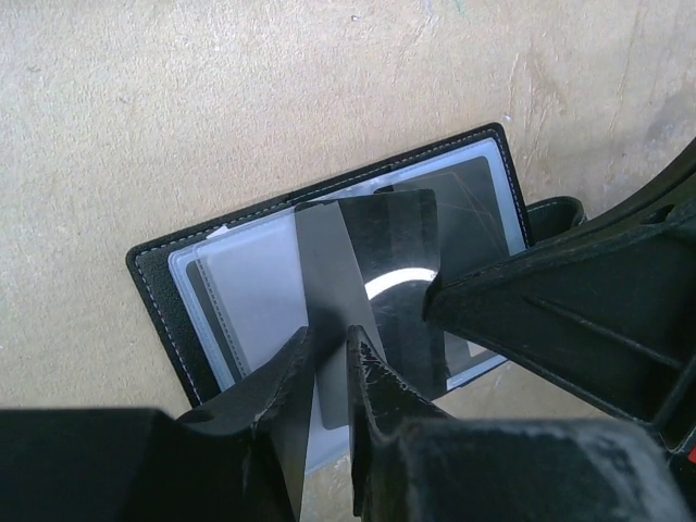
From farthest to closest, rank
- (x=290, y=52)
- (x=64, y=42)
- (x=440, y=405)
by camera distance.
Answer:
(x=440, y=405)
(x=290, y=52)
(x=64, y=42)

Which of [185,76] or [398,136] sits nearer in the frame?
[185,76]

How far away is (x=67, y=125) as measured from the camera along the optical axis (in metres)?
0.130

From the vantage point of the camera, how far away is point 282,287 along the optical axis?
14.9cm

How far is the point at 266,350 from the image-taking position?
0.485ft

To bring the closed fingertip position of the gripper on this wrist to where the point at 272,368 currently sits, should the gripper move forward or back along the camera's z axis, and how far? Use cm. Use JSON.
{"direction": "back", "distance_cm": 4.7}

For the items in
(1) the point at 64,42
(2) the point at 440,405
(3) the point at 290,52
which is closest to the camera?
(1) the point at 64,42

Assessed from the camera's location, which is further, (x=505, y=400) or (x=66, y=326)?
(x=505, y=400)

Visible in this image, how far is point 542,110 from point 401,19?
0.079 metres

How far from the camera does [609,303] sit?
5.27 inches

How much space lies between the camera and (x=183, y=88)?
0.141m

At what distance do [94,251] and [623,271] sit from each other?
0.551ft

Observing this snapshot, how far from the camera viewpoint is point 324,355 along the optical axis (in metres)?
0.155

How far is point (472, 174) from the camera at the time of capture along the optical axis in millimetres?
174

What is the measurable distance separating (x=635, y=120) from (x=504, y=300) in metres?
0.146

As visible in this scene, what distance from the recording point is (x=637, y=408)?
132 mm

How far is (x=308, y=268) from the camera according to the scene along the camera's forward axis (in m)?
0.151

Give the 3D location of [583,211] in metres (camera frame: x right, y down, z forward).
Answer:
(0.112, -0.026, 0.204)

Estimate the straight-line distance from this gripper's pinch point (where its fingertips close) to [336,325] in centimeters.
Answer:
0.8

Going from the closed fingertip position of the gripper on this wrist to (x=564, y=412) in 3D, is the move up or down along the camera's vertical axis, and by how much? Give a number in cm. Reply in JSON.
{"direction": "down", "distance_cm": 5.1}

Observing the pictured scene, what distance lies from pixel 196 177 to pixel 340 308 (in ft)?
0.224

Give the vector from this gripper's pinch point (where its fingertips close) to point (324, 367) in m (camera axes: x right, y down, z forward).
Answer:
(-0.002, 0.013, 0.008)

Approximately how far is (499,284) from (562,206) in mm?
77

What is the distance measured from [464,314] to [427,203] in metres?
0.045

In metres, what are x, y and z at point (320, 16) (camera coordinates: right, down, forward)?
(-0.012, -0.092, 0.156)

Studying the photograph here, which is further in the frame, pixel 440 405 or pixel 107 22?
pixel 440 405

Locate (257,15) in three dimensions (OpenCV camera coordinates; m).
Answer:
(-0.034, -0.088, 0.148)
